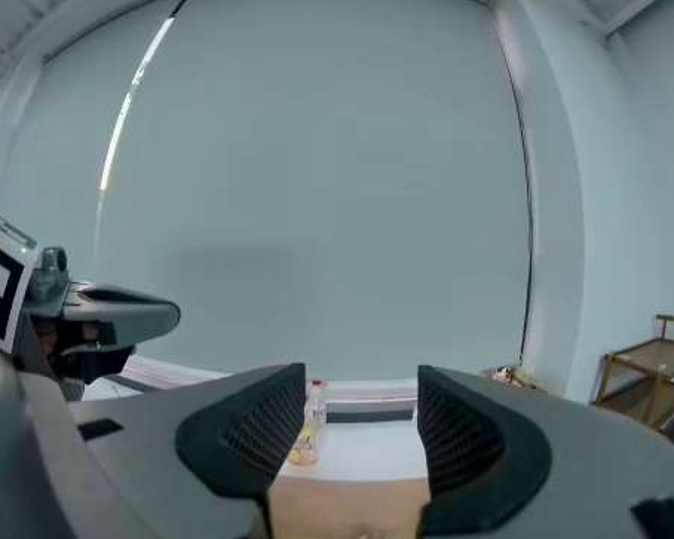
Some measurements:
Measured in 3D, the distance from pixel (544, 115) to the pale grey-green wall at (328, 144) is 89 cm.
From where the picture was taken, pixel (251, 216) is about 66 cm away.
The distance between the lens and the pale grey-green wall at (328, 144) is 66 cm.
